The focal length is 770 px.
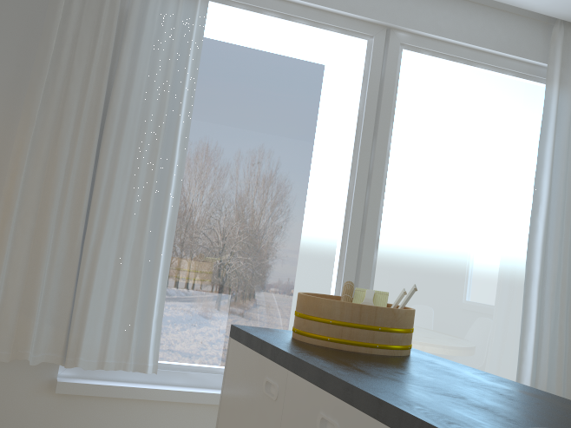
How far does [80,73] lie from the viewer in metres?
3.37

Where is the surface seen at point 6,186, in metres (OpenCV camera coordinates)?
(-1.17, -0.12, 3.28)

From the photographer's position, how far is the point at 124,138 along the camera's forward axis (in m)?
3.39

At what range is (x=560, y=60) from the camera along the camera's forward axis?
13.8ft

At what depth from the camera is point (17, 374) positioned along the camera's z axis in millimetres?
3358

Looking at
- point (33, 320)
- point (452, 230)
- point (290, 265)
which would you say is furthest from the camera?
point (452, 230)

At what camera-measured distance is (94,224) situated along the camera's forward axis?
334cm

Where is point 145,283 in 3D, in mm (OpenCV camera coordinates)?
(-619, 303, 3465)

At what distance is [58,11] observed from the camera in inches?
131

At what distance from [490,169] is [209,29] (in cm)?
173

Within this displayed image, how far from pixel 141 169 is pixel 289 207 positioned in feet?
2.62

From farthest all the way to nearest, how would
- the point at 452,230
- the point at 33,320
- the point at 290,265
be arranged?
the point at 452,230 > the point at 290,265 > the point at 33,320

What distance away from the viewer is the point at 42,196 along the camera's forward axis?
332cm

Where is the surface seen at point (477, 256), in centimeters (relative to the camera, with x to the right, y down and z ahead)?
(105, 23, 419)

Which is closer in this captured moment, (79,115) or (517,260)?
(79,115)

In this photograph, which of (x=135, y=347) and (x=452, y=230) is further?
(x=452, y=230)

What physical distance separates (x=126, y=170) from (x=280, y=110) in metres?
0.86

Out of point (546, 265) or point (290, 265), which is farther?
point (546, 265)

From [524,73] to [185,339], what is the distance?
236cm

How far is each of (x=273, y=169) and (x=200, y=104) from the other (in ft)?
1.59

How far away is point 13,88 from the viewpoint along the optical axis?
3.35 m

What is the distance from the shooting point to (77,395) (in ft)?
11.3

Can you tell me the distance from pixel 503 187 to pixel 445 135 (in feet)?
1.49
